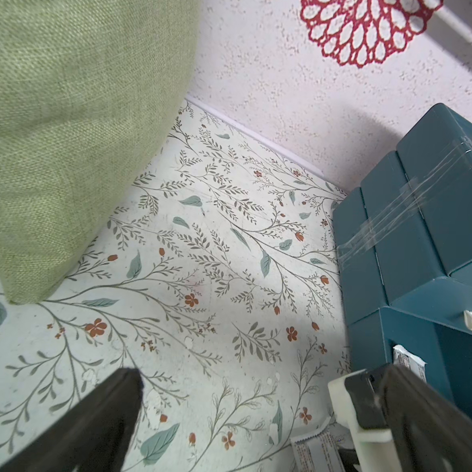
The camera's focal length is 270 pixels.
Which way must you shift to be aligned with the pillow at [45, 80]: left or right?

That's left.

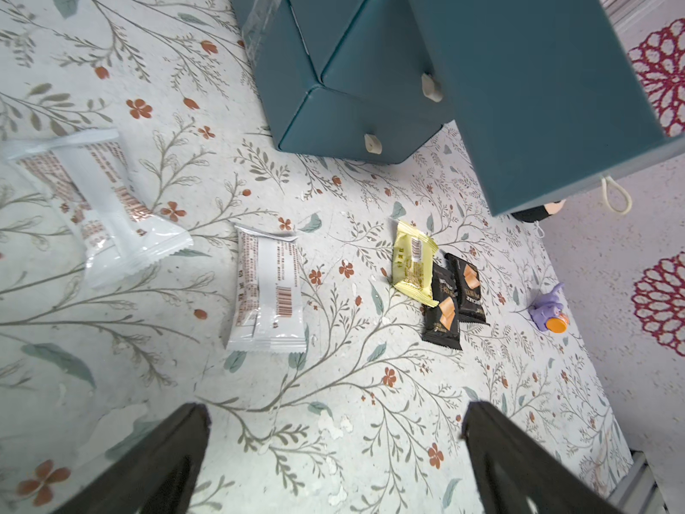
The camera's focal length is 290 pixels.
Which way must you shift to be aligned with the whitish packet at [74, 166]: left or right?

That's left.

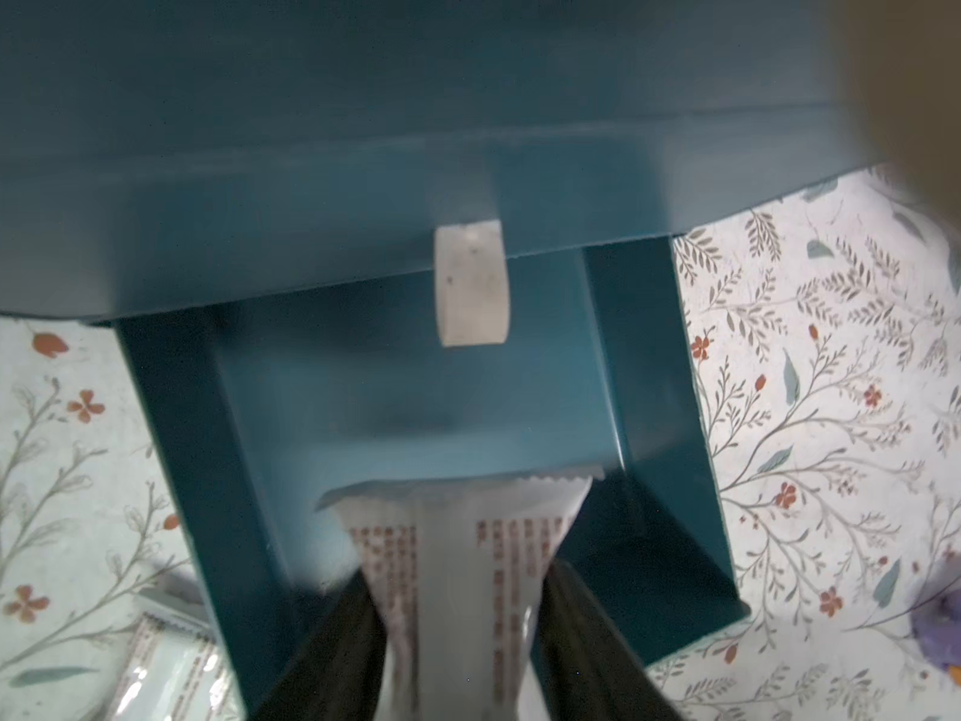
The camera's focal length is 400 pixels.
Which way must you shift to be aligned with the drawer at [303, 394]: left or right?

That's left.

